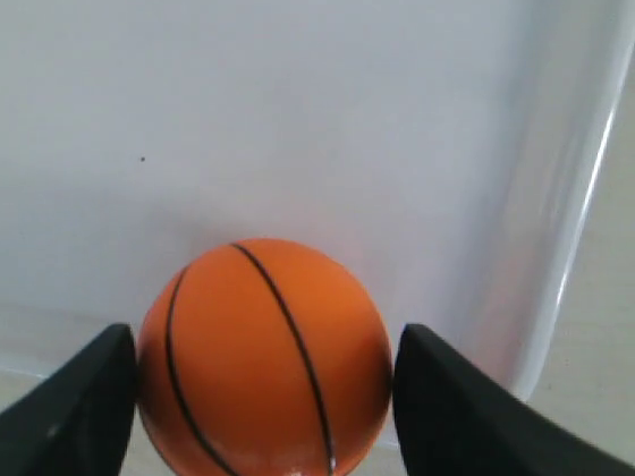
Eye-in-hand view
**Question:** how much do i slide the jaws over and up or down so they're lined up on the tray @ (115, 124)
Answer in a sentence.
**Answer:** Shift 4.2cm left and 4.2cm up.

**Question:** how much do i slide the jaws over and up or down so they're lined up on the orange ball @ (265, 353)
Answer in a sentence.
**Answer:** Shift 0.0cm left and 1.2cm up.

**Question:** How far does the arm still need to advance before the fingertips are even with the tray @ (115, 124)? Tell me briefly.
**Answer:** Looks like 5.3cm.

